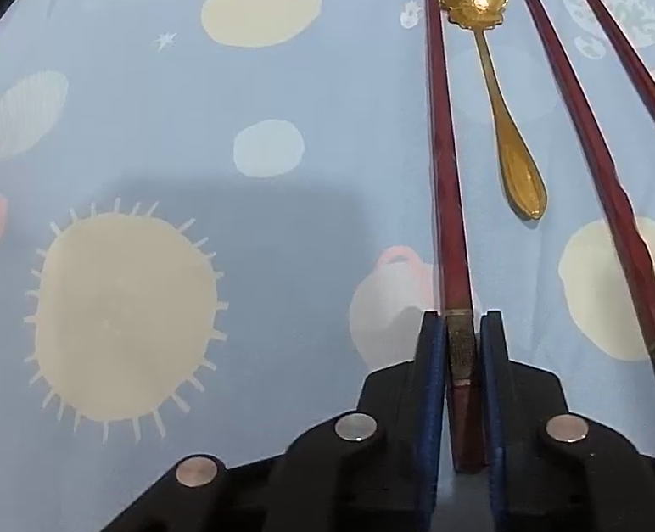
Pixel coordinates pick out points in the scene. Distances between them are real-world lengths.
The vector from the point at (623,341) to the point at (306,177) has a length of 4.0 in.
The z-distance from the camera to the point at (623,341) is 4.8 in.
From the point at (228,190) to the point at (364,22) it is 3.6 in.
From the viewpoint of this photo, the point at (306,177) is 6.2 in away.
